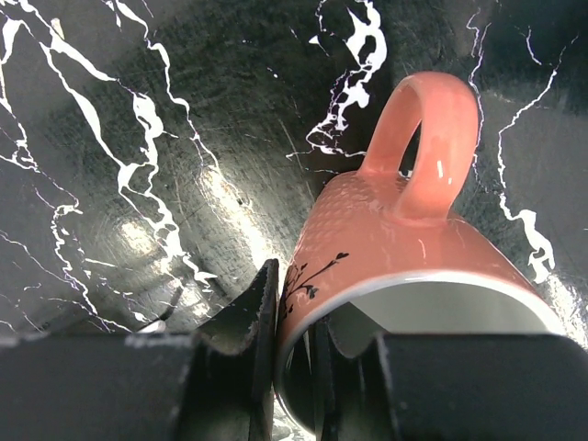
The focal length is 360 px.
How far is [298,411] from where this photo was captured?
0.363ft

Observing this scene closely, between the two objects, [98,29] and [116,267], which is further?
[116,267]

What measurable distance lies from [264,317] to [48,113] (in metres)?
0.159

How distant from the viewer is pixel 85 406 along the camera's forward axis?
3.0cm

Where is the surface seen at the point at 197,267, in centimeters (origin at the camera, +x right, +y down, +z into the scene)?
(-5.9, 2.6, 21.2)

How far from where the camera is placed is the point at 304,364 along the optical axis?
0.375ft

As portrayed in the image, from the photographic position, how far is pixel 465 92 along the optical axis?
9.1cm

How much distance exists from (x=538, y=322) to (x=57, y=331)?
274 millimetres

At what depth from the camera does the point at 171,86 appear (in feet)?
0.539

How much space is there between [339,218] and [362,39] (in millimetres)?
86

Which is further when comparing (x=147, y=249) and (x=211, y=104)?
(x=147, y=249)

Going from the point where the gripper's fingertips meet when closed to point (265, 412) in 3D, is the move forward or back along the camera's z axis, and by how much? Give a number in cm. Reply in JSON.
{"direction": "back", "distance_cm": 6.4}

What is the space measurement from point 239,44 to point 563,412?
0.164 meters

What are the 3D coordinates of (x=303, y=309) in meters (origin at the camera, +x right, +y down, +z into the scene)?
(0.002, 0.022, 0.093)

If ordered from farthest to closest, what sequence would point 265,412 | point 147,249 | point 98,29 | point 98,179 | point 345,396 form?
1. point 147,249
2. point 98,179
3. point 98,29
4. point 265,412
5. point 345,396

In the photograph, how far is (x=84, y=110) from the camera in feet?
0.559

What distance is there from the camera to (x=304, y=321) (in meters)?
0.091

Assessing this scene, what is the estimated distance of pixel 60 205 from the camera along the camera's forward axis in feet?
0.640

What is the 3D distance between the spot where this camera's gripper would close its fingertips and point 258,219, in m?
0.055

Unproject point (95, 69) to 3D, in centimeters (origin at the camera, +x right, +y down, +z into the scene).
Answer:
(-9.2, -7.0, 16.2)

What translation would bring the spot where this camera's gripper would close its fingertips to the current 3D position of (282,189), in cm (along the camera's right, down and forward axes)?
(-0.6, -3.7, 3.8)

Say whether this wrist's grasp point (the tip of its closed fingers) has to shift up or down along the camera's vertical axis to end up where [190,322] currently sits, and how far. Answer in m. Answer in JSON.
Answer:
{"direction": "down", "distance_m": 0.044}

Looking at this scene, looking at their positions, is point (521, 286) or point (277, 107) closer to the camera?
point (521, 286)

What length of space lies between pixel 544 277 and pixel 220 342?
21.1 cm

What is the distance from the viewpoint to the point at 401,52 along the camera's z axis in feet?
0.508

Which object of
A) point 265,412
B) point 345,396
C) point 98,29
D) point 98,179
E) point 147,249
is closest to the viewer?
point 345,396

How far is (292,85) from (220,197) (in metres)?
0.068
